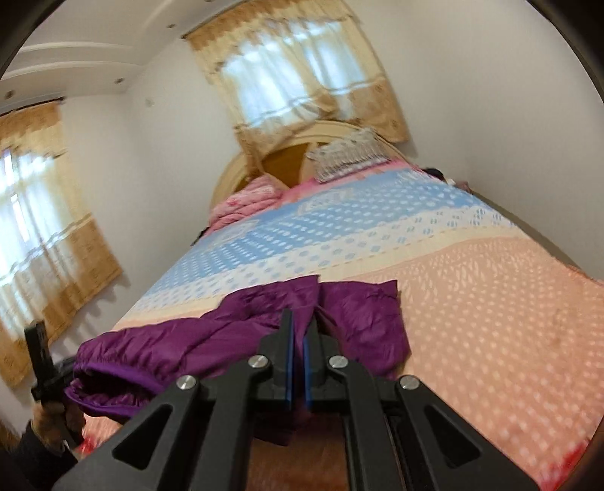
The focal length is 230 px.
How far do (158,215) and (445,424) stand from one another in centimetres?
267.7

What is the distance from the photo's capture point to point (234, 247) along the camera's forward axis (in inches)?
41.79

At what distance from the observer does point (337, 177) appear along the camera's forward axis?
1542mm

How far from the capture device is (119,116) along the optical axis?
65.75 inches

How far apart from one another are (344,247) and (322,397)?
578 mm

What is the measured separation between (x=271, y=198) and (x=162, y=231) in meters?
1.392

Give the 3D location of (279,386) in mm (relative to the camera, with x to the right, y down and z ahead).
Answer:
(-6, 44, 71)

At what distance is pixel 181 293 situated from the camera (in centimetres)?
80.8

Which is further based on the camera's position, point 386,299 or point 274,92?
point 274,92

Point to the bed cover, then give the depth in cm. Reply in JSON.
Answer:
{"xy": [491, 321], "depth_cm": 22.9}

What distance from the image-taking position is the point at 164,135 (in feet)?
6.236

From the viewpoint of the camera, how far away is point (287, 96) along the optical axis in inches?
60.98

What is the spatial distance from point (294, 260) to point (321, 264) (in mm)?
107

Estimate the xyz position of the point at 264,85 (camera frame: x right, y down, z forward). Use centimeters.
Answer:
(-26.5, -142.1, 152.5)

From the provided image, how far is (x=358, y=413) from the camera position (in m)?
0.053

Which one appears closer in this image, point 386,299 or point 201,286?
point 386,299

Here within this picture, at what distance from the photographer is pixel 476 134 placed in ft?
3.937

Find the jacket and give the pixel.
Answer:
[227,332]

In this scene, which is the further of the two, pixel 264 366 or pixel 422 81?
pixel 422 81
